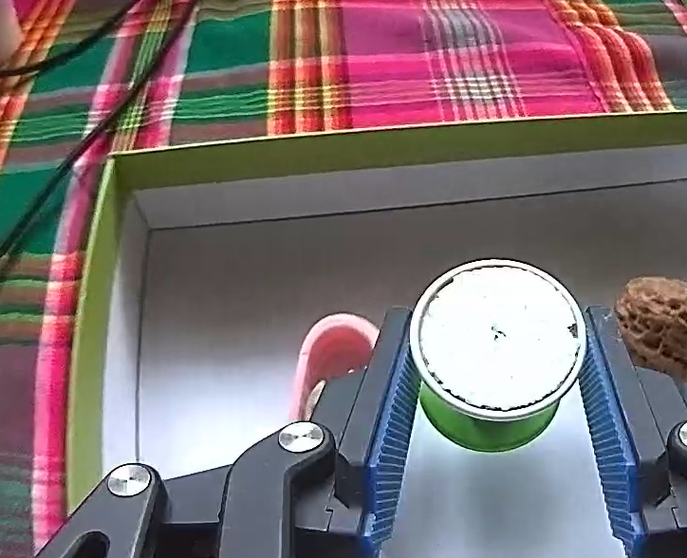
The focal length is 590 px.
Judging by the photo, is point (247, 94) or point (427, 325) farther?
point (247, 94)

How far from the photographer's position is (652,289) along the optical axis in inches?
5.26

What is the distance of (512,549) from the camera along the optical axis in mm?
129

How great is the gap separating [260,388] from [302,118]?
0.10 metres

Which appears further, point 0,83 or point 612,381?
point 0,83

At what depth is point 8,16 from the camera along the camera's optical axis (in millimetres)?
225

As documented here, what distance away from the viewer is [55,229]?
0.18 metres

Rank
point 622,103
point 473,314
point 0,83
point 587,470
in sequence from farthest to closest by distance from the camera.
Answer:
point 0,83
point 622,103
point 587,470
point 473,314

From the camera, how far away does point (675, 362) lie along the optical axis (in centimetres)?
12.9

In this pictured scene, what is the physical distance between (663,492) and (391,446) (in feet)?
0.14

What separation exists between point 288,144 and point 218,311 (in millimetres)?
51

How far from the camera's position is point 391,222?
0.18 metres

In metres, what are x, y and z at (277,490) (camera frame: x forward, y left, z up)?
(0.078, 0.010, -0.029)

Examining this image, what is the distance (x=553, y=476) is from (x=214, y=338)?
96 millimetres

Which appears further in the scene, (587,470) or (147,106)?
(147,106)

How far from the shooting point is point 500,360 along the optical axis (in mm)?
104

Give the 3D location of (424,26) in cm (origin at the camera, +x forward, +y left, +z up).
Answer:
(22.7, -3.1, 10.5)

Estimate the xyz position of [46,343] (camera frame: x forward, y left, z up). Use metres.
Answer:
(0.165, 0.093, -0.023)

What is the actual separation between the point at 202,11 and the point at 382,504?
0.751ft

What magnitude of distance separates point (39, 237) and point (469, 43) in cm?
18.1

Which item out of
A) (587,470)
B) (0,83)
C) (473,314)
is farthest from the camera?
(0,83)

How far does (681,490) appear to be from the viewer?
2.70 inches

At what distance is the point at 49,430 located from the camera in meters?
0.15
